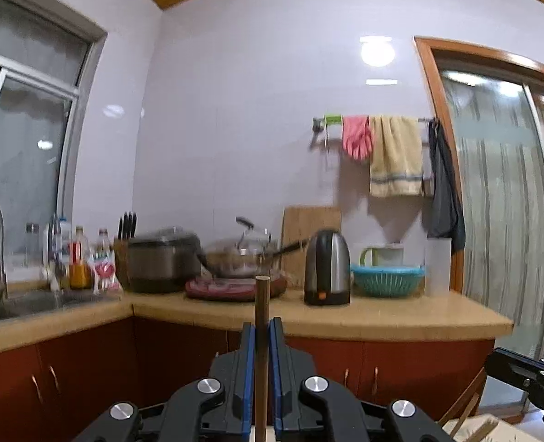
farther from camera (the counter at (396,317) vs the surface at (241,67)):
The surface at (241,67)
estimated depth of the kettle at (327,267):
79.1cm
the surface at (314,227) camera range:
119.8cm
